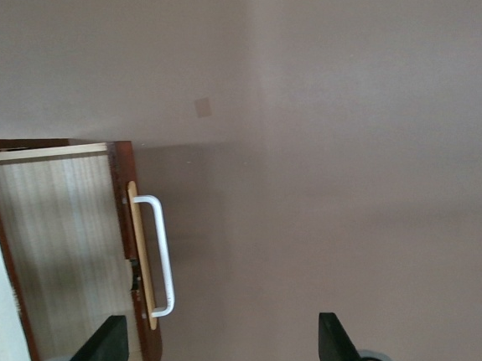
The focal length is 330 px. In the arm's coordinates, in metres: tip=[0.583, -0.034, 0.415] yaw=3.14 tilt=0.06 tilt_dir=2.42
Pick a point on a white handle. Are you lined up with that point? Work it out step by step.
White handle: pixel (150, 199)
Spot straight below the gripper: (225, 182)
Error right in the picture: about -0.096 m
Error up in the picture: about 0.001 m
Picture right, in the arm's axes = (cos(yaw), sin(yaw)) = (cos(3.14), sin(3.14)) = (-1.000, 0.002)
Picture up, in the arm's axes = (-sin(yaw), cos(yaw)) = (-0.002, -1.000)
Move = error right * picture right + error up * picture up = -0.096 * (-1.000, 0.002) + 0.001 * (-0.002, -1.000) = (0.096, -0.001) m
Target = tip + move = (0.583, -0.034) + (0.096, -0.001) = (0.679, -0.035) m
Length of the move = sqrt(0.096^2 + (-0.001)^2) = 0.096 m
Lined up (within 0.02 m)? 0.096 >= 0.02, so no
